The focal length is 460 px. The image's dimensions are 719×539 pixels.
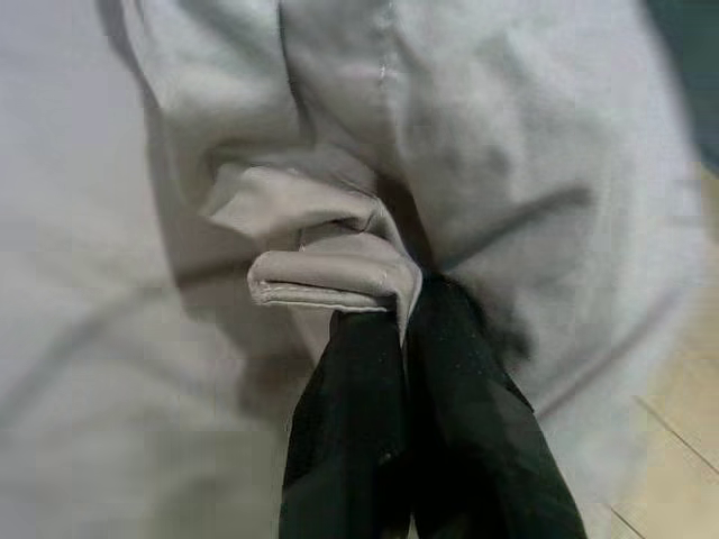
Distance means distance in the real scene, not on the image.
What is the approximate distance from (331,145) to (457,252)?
0.042m

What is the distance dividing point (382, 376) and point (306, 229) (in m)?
0.051

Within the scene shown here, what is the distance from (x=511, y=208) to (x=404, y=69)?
31 millimetres

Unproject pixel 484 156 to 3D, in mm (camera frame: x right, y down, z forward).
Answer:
(21, -20, 79)

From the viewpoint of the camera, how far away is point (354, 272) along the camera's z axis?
0.077 meters

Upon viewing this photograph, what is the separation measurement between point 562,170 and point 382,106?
0.114 ft

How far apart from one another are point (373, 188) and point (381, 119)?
22 mm

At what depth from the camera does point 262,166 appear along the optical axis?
0.371ft

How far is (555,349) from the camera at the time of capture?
0.084m

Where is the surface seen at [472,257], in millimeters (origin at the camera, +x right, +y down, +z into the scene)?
(21, -2, 88)

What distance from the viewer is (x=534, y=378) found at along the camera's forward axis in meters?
0.085

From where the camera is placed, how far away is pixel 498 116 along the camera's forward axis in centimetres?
7.7

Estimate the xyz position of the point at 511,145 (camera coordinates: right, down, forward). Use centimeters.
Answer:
(2.6, -2.1, 7.7)

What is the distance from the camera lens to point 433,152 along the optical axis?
84mm

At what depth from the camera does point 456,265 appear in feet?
0.298

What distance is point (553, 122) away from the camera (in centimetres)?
7.7

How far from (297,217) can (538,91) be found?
0.056 m

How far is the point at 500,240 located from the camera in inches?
3.30
